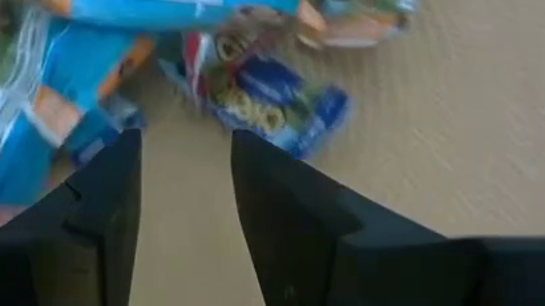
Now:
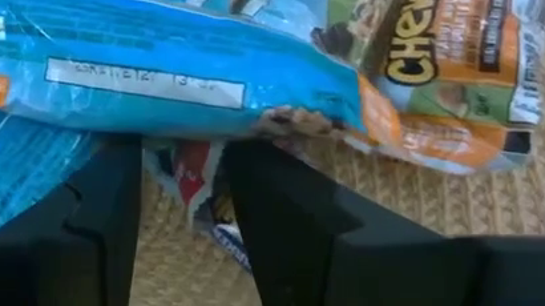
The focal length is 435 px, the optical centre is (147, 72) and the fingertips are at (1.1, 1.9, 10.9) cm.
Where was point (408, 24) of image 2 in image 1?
out of view
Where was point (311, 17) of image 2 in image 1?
out of view
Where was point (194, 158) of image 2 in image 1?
[194, 50]
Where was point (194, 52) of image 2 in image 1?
out of view
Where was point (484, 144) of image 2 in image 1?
[383, 25]
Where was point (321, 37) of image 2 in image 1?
out of view
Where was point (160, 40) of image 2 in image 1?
out of view
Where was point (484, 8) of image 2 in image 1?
out of view
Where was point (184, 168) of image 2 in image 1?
[190, 63]
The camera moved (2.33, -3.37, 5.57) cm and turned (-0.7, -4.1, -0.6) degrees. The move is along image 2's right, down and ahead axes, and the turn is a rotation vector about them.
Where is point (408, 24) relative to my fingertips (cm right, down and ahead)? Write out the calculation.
Match in image 1: out of view, so can't triangulate
Estimated depth: about 11.2 cm
Right of the camera = (x - centre x) * depth / focal length = (408 - 147) * 11.2 / 435 = 6.7 cm
Down from the camera = (y - centre y) * depth / focal length = (24 - 72) * 11.2 / 435 = -1.2 cm
From the fingertips = (right, down, depth) - fingertips = (6.7, -1.2, 11.2) - (1.1, 1.9, 10.9) = (5.6, -3.1, 0.3) cm
Between the fingers? no
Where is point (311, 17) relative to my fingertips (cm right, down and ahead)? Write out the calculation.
Match in image 1: out of view, so can't triangulate
Estimated depth: about 12.3 cm
Right of the camera = (x - centre x) * depth / focal length = (311 - 147) * 12.3 / 435 = 4.6 cm
Down from the camera = (y - centre y) * depth / focal length = (17 - 72) * 12.3 / 435 = -1.6 cm
From the fingertips = (right, down, depth) - fingertips = (4.6, -1.6, 12.3) - (1.1, 1.9, 10.9) = (3.5, -3.5, 1.4) cm
Between the fingers? no
